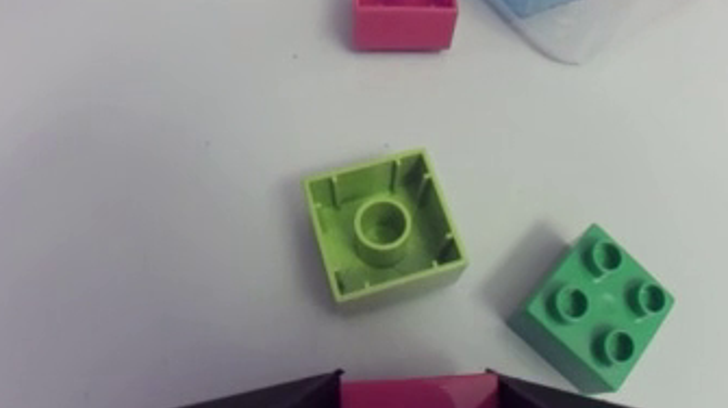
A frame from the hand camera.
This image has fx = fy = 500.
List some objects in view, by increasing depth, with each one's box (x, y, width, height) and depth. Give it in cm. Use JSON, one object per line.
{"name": "green toy block", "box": [509, 226, 165, 167], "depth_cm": 11.7}
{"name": "green toy block", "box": [304, 150, 163, 156], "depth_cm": 12.3}

